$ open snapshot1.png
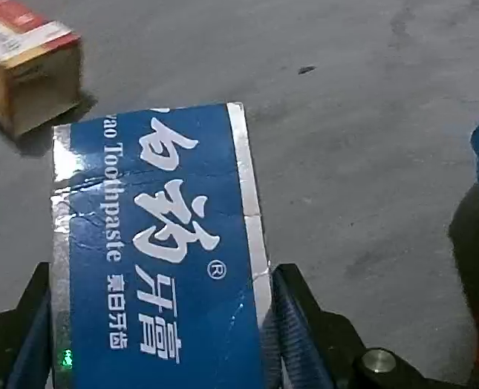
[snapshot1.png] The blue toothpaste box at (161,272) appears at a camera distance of 104 mm.
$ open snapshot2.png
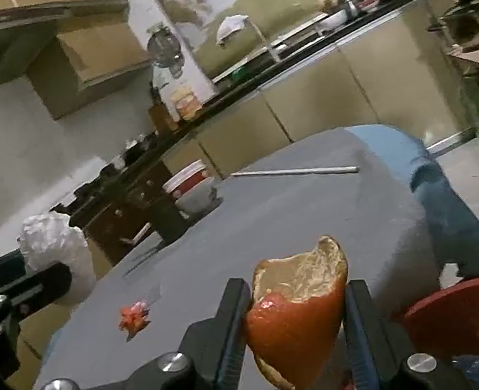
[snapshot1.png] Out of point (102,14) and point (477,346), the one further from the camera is point (102,14).
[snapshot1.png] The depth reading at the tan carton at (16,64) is 199 mm.
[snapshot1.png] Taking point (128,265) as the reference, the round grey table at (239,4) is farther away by 187 mm.
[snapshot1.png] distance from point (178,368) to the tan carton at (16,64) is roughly 175 mm
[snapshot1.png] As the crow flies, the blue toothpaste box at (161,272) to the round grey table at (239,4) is 237 mm.
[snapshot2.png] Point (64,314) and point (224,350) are 1061 mm apart.
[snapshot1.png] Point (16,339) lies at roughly 82 mm from the camera.
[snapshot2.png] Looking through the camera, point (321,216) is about 536 mm away.
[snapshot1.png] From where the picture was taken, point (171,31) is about 280 mm away.
